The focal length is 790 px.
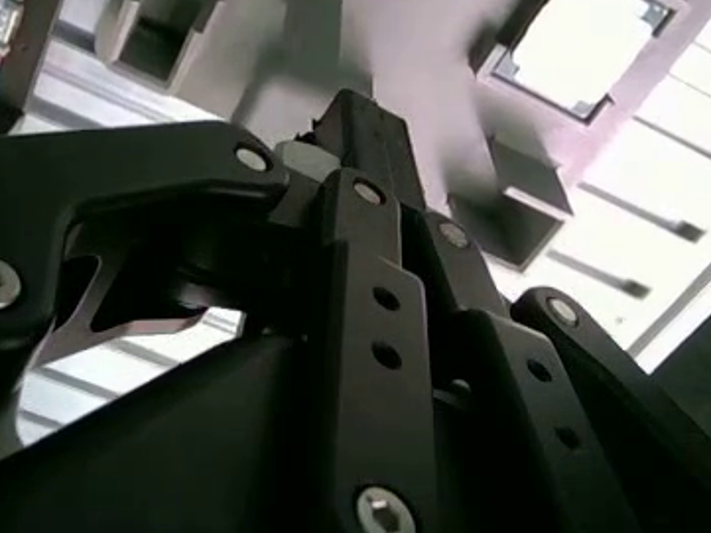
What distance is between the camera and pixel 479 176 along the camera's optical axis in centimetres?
35.7

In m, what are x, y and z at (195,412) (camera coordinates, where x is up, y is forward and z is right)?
(-0.014, 0.074, -0.015)

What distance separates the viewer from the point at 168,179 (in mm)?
98

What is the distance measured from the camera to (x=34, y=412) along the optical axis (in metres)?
0.45

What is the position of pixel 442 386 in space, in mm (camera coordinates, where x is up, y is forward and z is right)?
(-15, 104, 11)

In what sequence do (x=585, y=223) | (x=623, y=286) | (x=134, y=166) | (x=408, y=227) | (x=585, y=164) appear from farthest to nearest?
(x=623, y=286) → (x=585, y=223) → (x=585, y=164) → (x=408, y=227) → (x=134, y=166)

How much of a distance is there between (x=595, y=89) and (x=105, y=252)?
0.26 m

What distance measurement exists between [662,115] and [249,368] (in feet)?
1.02

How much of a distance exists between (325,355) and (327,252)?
0.02 meters

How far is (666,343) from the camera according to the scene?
1.400 ft

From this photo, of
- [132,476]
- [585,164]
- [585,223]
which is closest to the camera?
[132,476]

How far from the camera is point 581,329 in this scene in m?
0.12

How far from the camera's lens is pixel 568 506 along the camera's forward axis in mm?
77

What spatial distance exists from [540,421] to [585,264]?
32.4 centimetres

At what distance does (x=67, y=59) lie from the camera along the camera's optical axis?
1.060 feet

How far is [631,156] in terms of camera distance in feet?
1.18

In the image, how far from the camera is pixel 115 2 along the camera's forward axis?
30.5cm

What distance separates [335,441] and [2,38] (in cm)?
27.3

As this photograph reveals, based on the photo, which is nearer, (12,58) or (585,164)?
(12,58)

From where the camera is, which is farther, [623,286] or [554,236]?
[623,286]

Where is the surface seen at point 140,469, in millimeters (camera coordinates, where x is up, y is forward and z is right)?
(-17, 66, -18)

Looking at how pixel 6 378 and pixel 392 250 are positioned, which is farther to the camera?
pixel 392 250
